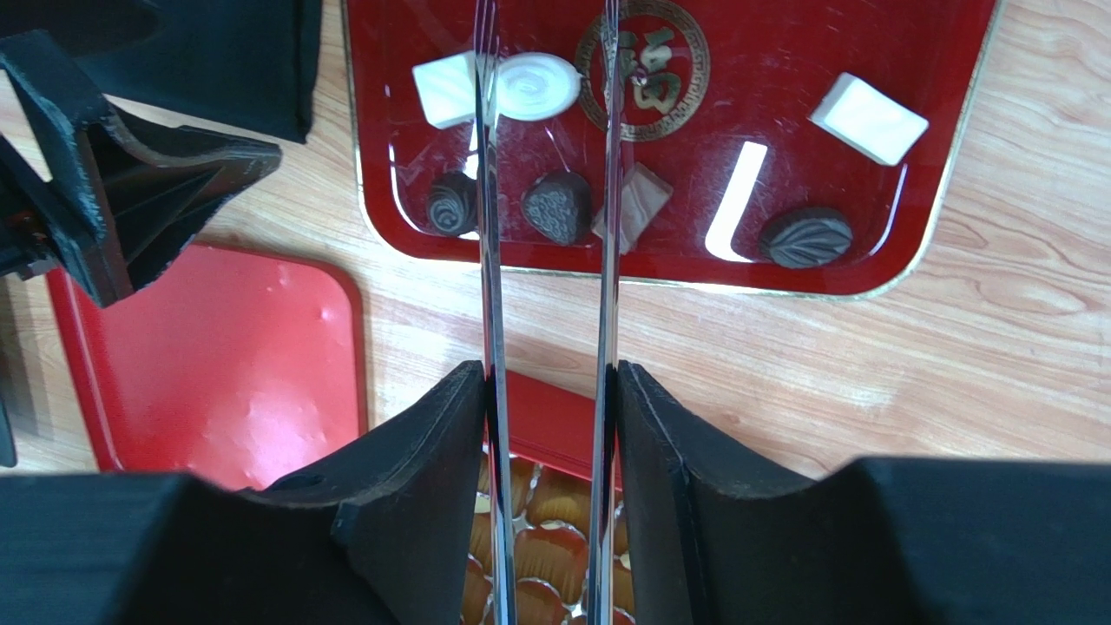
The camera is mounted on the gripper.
the white cube near (857, 114) depth from viewpoint = 8 inches.
depth to the glossy dark-red tray near (761, 53) = 9 inches.
